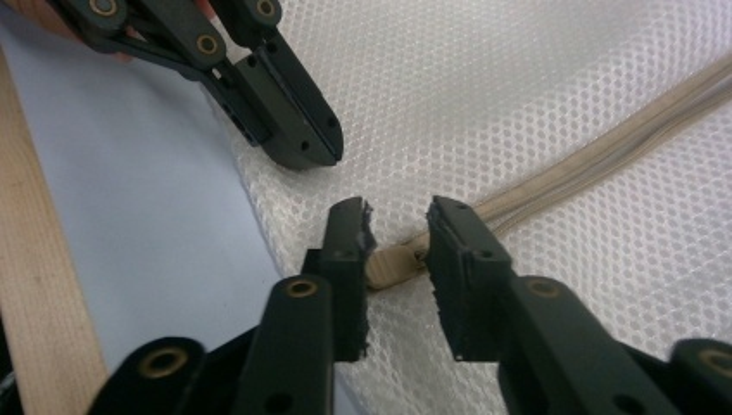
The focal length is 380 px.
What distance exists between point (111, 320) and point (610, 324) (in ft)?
0.456

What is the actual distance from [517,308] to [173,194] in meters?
0.113

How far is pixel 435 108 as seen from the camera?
0.137 metres

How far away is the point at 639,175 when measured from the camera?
12.6cm

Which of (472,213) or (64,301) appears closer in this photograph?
(472,213)

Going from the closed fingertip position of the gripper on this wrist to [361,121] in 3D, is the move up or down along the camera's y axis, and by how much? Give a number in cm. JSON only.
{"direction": "up", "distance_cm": 3.7}

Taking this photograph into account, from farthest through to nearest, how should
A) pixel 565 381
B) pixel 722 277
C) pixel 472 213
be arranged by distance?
pixel 722 277
pixel 472 213
pixel 565 381

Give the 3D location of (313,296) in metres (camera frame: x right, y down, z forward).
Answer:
(-0.009, 0.015, 0.063)

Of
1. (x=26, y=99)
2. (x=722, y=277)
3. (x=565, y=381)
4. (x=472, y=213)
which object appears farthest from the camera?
(x=26, y=99)

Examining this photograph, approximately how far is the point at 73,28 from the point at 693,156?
19.1cm

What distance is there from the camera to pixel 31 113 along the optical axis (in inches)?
5.38

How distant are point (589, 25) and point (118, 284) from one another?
0.194 m

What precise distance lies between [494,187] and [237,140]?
0.286 feet

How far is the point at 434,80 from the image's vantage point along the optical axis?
0.143 meters

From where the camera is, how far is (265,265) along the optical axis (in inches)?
4.68

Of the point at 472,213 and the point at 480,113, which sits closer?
the point at 472,213

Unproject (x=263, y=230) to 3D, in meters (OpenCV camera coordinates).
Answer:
(-0.033, 0.008, 0.121)

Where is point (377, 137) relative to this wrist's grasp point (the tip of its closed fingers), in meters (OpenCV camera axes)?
(-0.005, -0.031, 0.020)

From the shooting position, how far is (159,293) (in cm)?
11.4

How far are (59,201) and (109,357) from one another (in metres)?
0.056

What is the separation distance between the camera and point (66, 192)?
0.126 m

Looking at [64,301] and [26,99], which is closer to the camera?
[64,301]

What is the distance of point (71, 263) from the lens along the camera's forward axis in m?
0.118

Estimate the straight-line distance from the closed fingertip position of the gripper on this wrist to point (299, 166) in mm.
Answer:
35

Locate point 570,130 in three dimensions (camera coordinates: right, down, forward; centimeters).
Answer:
(6.9, -2.6, 12.6)

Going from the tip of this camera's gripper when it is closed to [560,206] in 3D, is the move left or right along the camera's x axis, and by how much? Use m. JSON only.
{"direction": "right", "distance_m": 0.054}

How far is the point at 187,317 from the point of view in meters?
0.111
